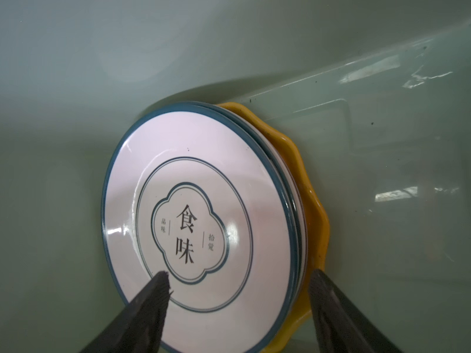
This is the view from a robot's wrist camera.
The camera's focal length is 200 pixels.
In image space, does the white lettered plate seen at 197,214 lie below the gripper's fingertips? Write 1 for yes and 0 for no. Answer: 0
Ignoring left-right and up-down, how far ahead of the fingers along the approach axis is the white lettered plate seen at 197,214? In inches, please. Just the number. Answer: 2.4
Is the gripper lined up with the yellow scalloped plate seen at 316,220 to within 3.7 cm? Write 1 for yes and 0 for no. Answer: 0
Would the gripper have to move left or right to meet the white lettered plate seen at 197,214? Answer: left
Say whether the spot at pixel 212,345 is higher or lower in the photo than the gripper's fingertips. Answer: lower
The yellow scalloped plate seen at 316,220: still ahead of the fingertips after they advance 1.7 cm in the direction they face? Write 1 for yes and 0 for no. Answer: 1
